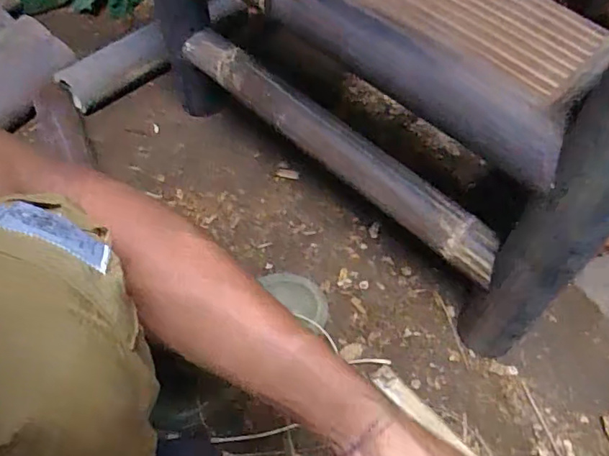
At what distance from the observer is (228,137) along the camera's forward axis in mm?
859

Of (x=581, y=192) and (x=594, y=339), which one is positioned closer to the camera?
(x=581, y=192)

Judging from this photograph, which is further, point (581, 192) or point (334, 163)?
point (334, 163)

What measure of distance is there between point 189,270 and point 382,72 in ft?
0.88

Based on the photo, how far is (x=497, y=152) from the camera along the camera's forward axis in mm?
445

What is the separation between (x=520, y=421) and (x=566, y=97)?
379 mm

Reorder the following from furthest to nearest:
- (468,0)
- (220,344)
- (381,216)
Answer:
(381,216) > (468,0) > (220,344)

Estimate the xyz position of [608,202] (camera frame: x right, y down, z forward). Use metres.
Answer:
(0.226, -0.019, 0.394)

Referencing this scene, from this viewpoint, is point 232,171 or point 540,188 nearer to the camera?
point 540,188

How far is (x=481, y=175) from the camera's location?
82.2 centimetres

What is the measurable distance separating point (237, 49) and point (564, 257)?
19.31 inches

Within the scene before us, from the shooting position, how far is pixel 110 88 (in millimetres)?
865

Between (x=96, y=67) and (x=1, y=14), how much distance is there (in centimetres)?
21.7

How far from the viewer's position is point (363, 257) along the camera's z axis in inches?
29.19

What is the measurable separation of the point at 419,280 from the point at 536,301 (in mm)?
206

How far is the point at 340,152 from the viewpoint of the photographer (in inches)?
24.80

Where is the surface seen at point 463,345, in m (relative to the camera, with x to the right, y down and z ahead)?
(0.199, 0.148, 0.665)

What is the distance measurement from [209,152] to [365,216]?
0.28 m

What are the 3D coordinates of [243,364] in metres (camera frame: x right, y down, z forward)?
(-0.036, 0.081, 0.314)

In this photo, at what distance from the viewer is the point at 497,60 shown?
1.547ft

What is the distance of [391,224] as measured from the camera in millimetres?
766

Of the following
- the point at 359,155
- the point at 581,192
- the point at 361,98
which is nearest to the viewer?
the point at 581,192

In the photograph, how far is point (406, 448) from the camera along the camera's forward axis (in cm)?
29.6
